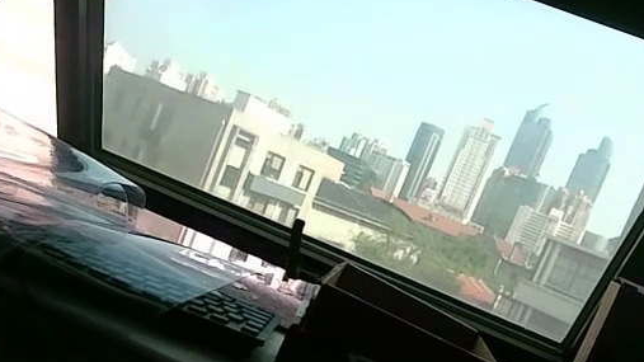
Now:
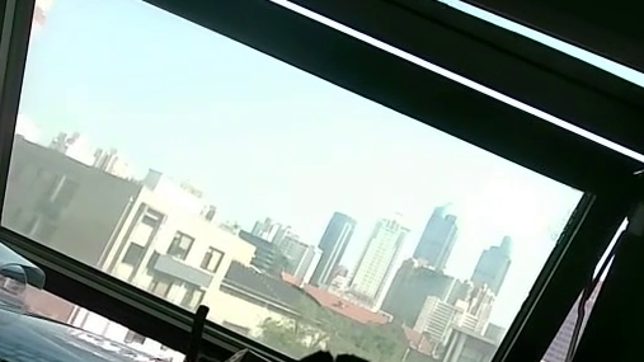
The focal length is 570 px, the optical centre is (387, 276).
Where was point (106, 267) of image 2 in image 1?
[206, 189]
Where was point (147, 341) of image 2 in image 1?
[249, 257]
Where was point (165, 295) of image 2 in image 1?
[263, 212]
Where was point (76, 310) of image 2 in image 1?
[184, 231]
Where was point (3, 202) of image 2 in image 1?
[101, 125]
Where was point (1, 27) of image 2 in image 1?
out of view
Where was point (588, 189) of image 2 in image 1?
out of view
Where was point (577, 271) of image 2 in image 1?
out of view
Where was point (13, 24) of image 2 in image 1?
out of view
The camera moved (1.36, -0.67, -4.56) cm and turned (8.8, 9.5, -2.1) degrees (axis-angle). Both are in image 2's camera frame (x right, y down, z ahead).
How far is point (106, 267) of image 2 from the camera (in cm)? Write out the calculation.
Match in image 1: (206, 189)
Lens distortion: small
With the camera's turn undone = (206, 189) rotated by (-8.8, -9.5, 2.1) degrees = (100, 266)
Parallax in x = 100 − 106 = -6 px, too small to triangulate
Estimated depth ≈ 95.9 cm
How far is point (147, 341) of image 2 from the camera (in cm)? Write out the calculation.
Match in image 1: (249, 257)
Lens distortion: small
With the camera's turn undone = (249, 257) rotated by (-8.8, -9.5, 2.1) degrees = (142, 339)
Parallax in x = 142 − 147 = -5 px, too small to triangulate
Estimated depth ≈ 96.1 cm
